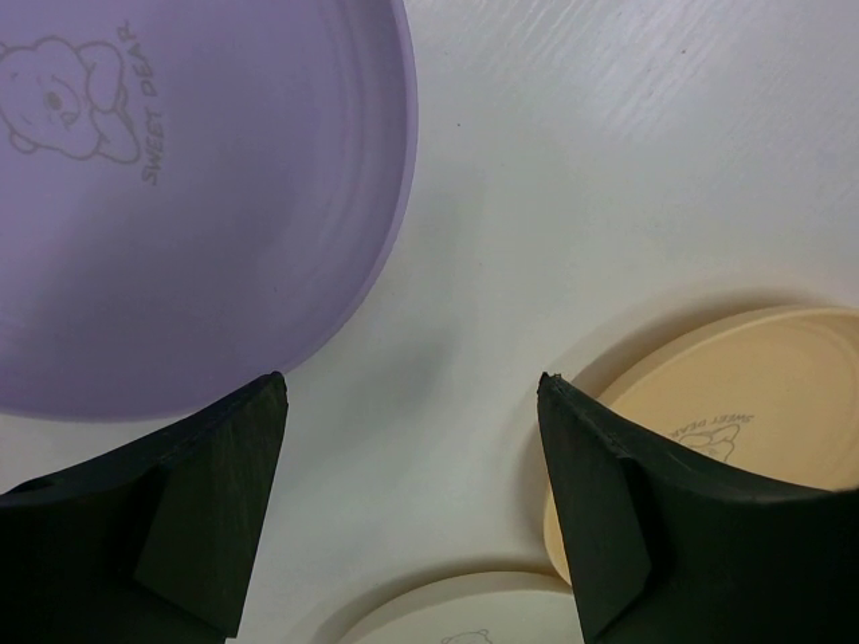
> When the lavender plate at (207, 157) is dragged toward the photo's centre, which side of it leads, right or left?
right
> To set a cup down as far from the lavender plate at (207, 157) as possible, which side of the image should it go on, left or right?
right
> After the wrist spins the camera 360 degrees about its viewing axis, where does the pale yellow plate at (756, 389) appear, left or right?
right
